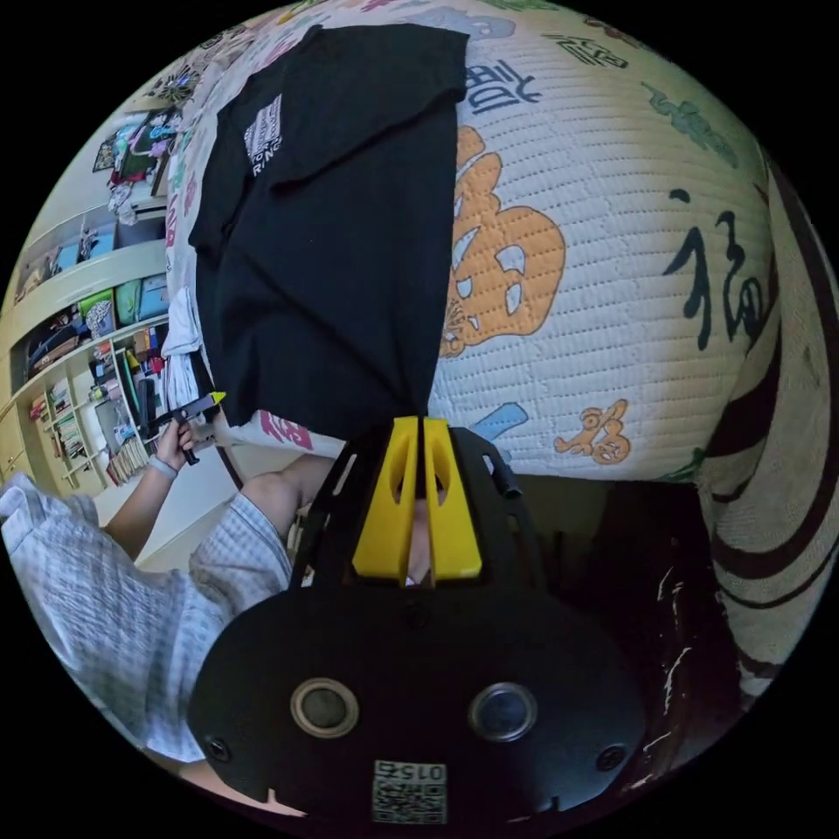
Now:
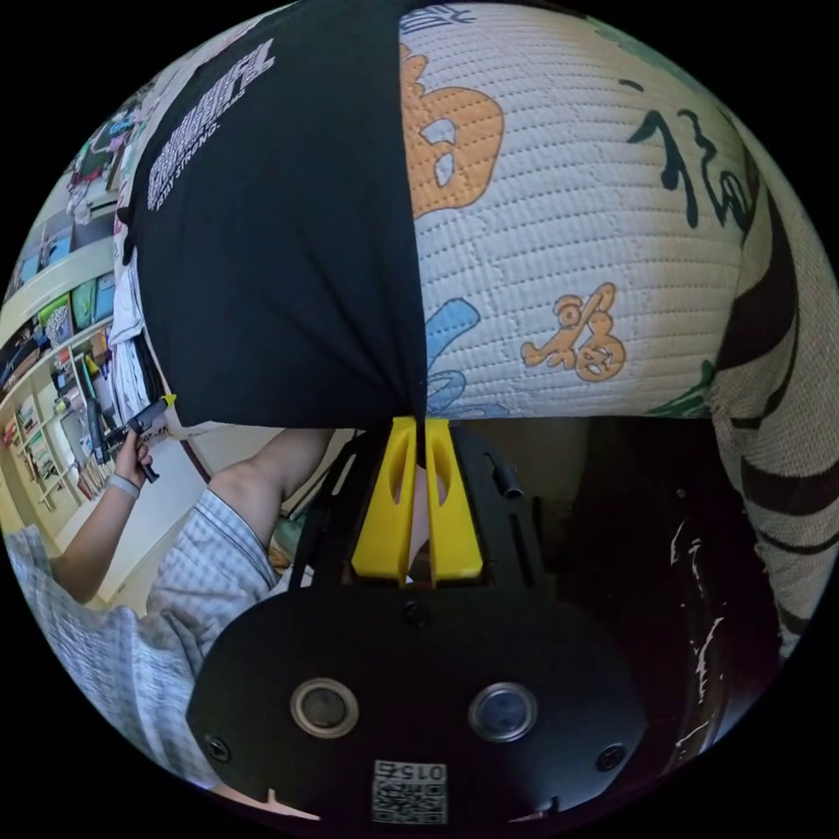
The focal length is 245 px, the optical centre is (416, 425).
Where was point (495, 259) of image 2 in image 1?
[543, 378]
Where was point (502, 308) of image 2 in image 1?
[543, 412]
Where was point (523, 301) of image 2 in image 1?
[560, 409]
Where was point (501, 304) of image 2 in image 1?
[543, 410]
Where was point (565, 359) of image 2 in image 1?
[585, 449]
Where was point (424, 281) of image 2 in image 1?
[490, 385]
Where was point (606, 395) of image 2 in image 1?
[614, 472]
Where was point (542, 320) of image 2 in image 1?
[571, 423]
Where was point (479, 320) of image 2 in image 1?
[527, 419]
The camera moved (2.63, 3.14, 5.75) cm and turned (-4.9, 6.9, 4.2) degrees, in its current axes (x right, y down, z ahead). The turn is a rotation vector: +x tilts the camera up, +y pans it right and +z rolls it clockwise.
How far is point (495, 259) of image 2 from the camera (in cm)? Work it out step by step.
Match in image 1: (543, 378)
Lens distortion: too large to triangulate
Depth by eye ≈ 10.2 cm
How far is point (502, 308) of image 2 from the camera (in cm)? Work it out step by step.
Match in image 1: (543, 412)
Lens distortion: too large to triangulate
Depth by eye ≈ 11.4 cm
